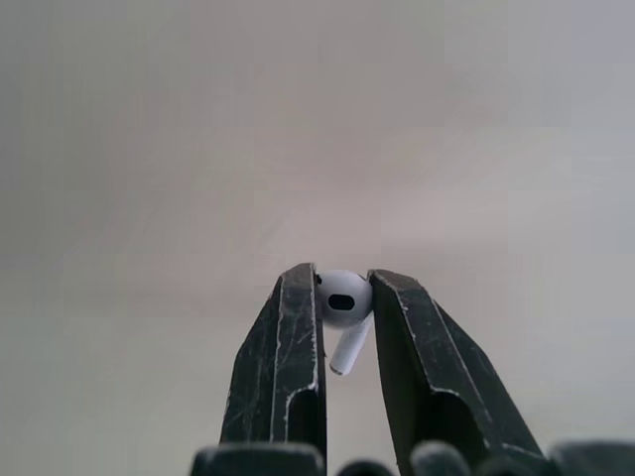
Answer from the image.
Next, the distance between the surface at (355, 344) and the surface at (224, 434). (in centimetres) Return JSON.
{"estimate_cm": 5.6}
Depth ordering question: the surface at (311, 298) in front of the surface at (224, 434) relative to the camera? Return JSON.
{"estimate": false}
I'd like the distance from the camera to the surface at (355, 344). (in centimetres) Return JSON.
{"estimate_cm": 10.7}
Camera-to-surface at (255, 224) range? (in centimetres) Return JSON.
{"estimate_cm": 13.4}
